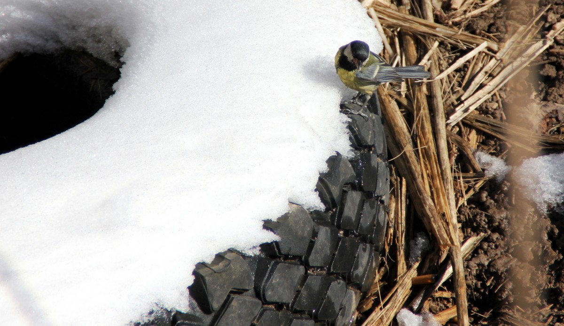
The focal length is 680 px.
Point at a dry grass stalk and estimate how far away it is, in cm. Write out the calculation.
Pixel: (411, 168)
Edge pixels: (379, 87), (443, 247)
Span in the image = sqrt((443 - 379)**2 + (247 - 87)**2) = 172 px
Real span ~ 24.0 cm
Distance = focal length * real span / span in the image = 680 * 24.0 / 172 = 94.9 cm
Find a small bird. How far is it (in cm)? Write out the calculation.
Pixel: (370, 69)
Edge pixels: (335, 63), (428, 76)
Span in the image = sqrt((428 - 335)**2 + (76 - 63)**2) = 94 px
Real span ~ 12.0 cm
Distance = focal length * real span / span in the image = 680 * 12.0 / 94 = 86.8 cm
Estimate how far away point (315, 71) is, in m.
0.831
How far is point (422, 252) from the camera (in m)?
0.913
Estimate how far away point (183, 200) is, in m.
0.669
